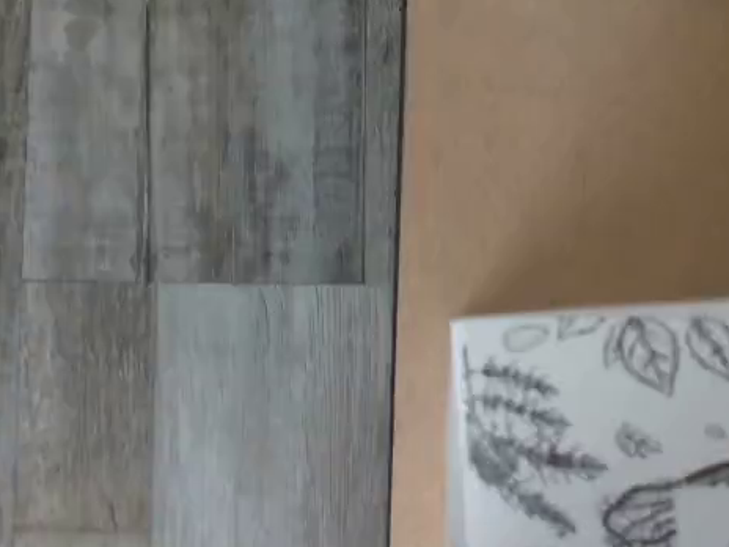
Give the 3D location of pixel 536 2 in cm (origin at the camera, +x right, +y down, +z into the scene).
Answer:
(5.5, -8.6, 30.0)

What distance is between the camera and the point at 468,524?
11.6cm

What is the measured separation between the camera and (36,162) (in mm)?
385

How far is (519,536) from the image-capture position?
113 millimetres

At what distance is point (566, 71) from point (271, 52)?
13.4 cm

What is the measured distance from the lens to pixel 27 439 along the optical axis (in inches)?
14.91

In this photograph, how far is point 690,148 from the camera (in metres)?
0.29

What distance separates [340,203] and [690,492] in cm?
27.6

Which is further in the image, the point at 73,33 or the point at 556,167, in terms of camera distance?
the point at 73,33

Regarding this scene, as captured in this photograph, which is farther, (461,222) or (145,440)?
(145,440)

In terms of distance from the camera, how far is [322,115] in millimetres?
379

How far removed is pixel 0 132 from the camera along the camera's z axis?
387 millimetres

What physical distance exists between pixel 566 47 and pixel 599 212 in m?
0.05

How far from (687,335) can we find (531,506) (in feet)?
0.09

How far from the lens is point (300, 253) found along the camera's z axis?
0.38 metres

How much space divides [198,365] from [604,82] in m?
0.19

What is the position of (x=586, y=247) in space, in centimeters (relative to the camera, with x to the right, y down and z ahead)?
(7.0, -0.8, 29.4)

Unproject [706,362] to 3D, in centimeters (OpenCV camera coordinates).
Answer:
(4.1, 1.1, 11.1)

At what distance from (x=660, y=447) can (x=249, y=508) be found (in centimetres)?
28.2

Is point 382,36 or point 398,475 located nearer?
point 398,475

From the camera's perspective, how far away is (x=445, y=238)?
0.979 feet
